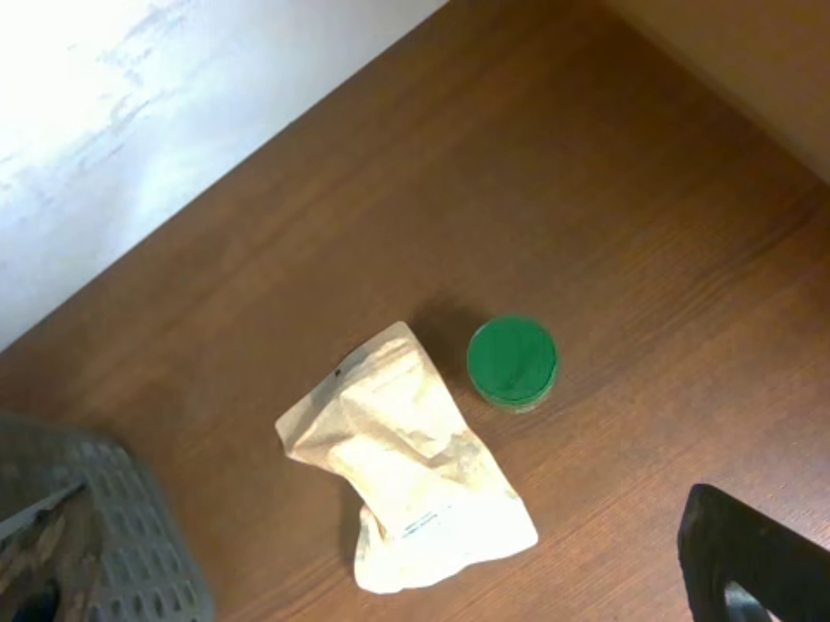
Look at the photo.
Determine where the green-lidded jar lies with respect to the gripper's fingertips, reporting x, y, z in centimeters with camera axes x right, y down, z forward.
(8.8, -0.4, 32.1)

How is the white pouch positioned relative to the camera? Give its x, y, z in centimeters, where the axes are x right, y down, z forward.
(-1.7, 9.8, 47.1)

